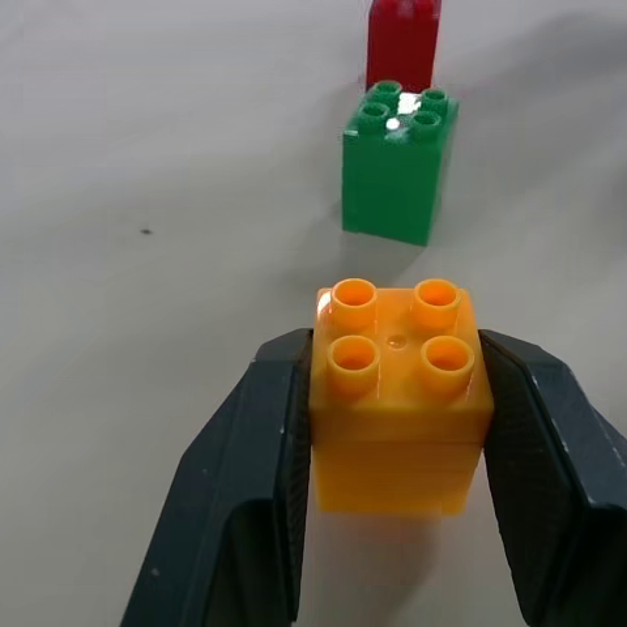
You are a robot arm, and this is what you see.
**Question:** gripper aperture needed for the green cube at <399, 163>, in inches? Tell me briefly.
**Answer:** About 1.2 inches.

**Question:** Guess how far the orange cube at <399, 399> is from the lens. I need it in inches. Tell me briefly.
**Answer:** 3.3 inches or so.

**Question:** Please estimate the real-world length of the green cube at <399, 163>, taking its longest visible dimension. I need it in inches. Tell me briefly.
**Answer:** 1.8 inches end to end.

